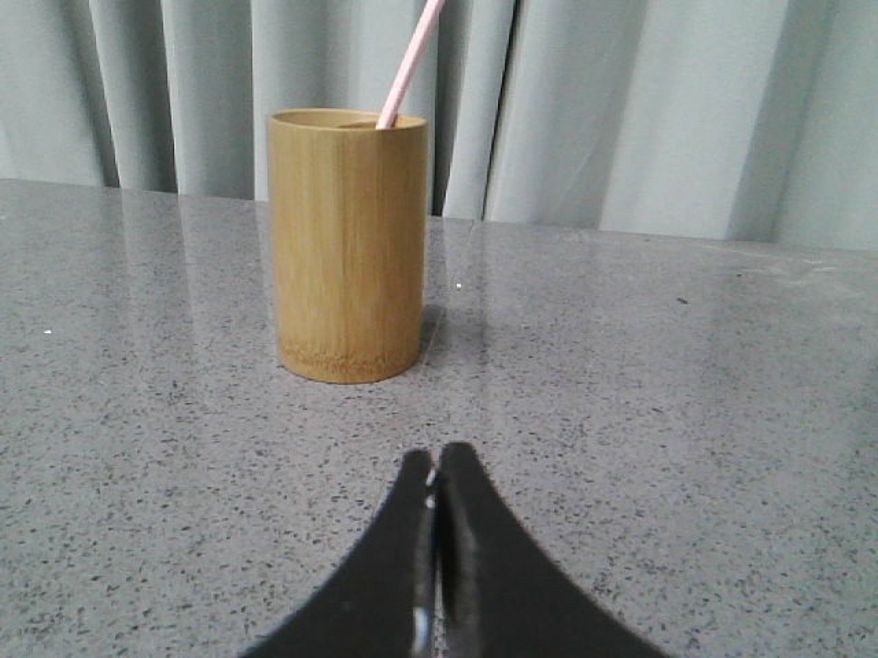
<question>Of the thin pale pink chopstick and the tan bamboo cylinder, which do my fingertips lie closer to? Answer in a sentence.</question>
<answer>Go with the tan bamboo cylinder.</answer>
